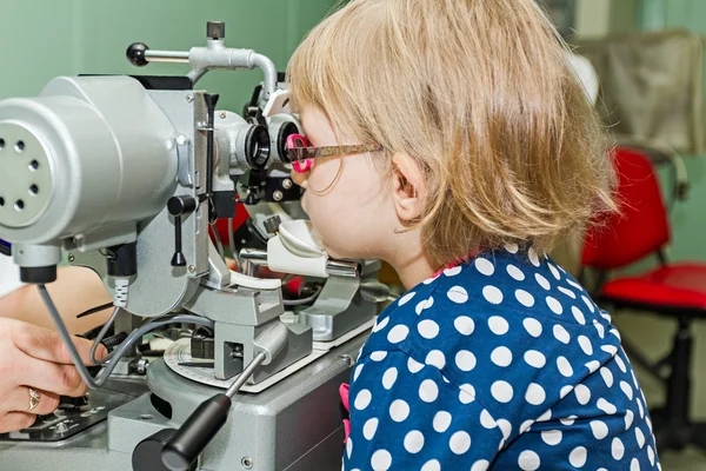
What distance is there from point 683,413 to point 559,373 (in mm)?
2074

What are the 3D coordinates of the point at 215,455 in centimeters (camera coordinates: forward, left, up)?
(76, 13, -20)

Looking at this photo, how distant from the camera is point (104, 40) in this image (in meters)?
1.39

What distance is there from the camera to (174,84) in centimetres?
73

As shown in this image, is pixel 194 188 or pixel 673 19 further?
pixel 673 19

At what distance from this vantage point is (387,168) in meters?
0.85

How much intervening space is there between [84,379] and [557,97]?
53cm

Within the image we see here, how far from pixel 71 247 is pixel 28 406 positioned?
222mm

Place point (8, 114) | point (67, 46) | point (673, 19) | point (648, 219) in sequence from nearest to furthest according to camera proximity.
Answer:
point (8, 114)
point (67, 46)
point (648, 219)
point (673, 19)

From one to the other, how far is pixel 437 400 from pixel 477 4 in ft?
1.29

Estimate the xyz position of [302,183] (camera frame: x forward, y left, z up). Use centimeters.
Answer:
(91, 5, 6)

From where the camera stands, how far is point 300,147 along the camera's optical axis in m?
0.86

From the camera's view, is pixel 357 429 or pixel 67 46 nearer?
pixel 357 429

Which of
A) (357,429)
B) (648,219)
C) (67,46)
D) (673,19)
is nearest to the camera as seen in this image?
(357,429)

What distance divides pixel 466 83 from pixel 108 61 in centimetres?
83

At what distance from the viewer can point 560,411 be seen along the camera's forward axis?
0.77m

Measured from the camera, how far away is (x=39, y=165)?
609mm

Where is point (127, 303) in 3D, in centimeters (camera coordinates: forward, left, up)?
(78, 21, -6)

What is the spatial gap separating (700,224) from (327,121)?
3.28 m

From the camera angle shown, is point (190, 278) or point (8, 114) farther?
point (190, 278)

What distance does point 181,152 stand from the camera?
717 millimetres

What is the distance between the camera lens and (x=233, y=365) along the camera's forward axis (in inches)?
31.7

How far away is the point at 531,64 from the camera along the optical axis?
0.82 m
